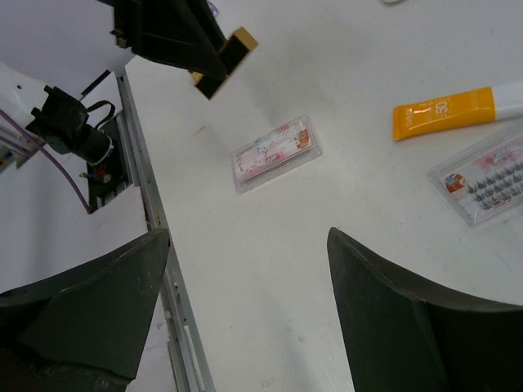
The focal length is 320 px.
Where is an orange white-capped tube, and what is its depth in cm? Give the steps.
Position in the image: (489, 104)
Opposite edges: (455, 94), (461, 126)
Apparent span = sqrt((461 - 455)**2 + (126 - 94)**2) = 33 px
Physical span ~ 3.3 cm
Depth = focal length * physical span / apparent span = 320 * 3.3 / 33 = 32.0 cm
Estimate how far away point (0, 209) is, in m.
0.79
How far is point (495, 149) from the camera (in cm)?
29.2
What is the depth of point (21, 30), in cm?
69.4
